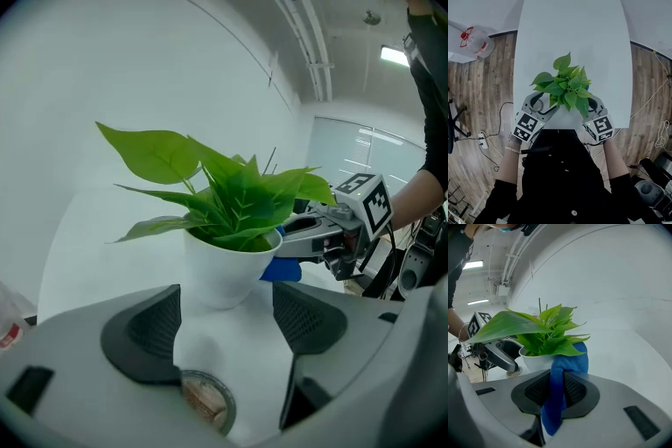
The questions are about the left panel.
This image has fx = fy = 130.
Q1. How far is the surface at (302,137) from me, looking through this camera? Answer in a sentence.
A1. It's 1.92 m away.

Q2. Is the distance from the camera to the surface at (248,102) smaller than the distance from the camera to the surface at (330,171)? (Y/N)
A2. Y

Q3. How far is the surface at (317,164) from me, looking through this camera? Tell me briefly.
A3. Estimated at 1.90 m.

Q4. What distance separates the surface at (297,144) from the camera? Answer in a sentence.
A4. I'd say 2.01 m.

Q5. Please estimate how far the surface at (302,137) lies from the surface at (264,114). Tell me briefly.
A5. Straight line: 1.30 m.

